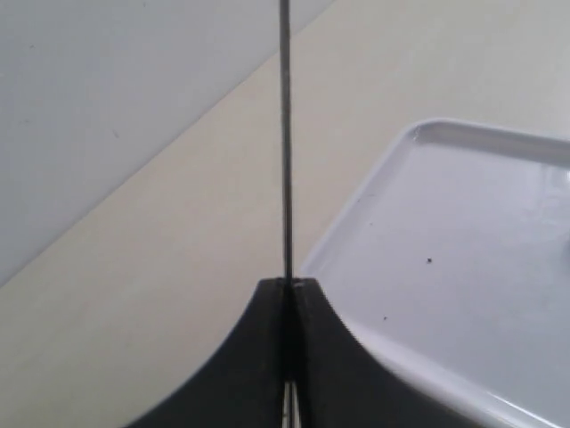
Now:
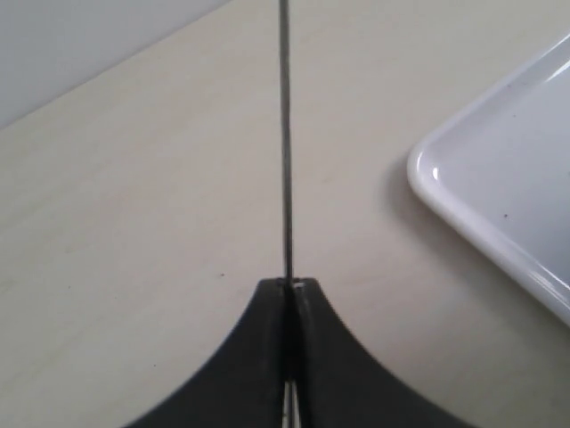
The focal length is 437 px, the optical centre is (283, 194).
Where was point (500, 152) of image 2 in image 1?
[367, 260]
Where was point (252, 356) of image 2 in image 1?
on the gripper
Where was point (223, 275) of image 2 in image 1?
out of view
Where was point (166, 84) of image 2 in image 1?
[62, 283]
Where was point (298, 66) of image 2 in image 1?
[184, 231]
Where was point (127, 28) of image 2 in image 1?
[18, 242]
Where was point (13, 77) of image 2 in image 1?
out of view
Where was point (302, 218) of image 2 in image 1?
hidden
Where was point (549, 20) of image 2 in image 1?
[379, 139]
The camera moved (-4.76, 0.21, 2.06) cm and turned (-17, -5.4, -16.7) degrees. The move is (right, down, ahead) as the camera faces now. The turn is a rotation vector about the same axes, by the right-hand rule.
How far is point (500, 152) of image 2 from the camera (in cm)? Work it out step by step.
In image 1: (367, 260)
Lens distortion: small
Corrected for the turn = (367, 260) rotated by (17, 5.4, 16.7) degrees = (405, 159)
Shift in x = 405 − 500 = -95 px
Pixels from centre = 405 − 283 = 122 px
Depth = (focal length × move right − pixels from centre × move ahead) ÷ shift = (437 × (-4.76) − 122 × 2.06) ÷ (-95) = (-2080.12 − 251.32) ÷ (-95) = -2331.44 ÷ (-95) = 24.5 cm
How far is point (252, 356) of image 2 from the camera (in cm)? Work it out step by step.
In image 1: it moves with the camera, so can't triangulate
Depth ≈ 7.9 cm
